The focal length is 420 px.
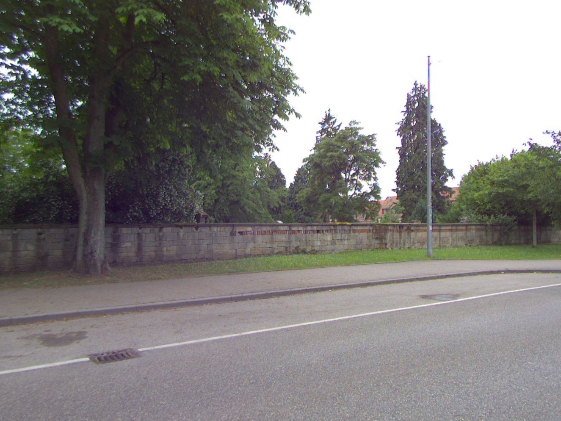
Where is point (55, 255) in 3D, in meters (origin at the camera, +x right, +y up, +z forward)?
(-6.85, -1.31, 12.45)

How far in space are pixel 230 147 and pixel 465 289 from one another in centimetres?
698

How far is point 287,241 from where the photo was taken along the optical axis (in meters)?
17.4

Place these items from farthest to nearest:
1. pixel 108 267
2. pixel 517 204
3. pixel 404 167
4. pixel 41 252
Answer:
pixel 404 167, pixel 517 204, pixel 41 252, pixel 108 267

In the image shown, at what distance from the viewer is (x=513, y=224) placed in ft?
95.7

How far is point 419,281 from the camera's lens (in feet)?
36.8

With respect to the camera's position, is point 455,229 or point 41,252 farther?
point 455,229

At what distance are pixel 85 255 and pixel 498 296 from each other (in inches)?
398

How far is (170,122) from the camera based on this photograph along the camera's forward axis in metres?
19.4

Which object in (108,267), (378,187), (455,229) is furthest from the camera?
(378,187)

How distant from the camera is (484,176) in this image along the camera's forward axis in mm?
30349

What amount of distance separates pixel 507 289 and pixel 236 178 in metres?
29.9

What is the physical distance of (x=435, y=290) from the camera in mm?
9728

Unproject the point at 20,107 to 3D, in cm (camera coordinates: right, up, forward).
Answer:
(-945, 360, 1478)

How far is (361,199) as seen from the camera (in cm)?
5792

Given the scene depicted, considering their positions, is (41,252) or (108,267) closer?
(108,267)

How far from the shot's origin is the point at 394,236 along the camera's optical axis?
845 inches

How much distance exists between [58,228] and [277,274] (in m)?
6.91

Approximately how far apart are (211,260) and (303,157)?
40332 millimetres

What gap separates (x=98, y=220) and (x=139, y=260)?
273cm

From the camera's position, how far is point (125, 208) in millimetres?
14274

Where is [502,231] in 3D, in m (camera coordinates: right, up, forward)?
(14.41, -1.29, 27.61)
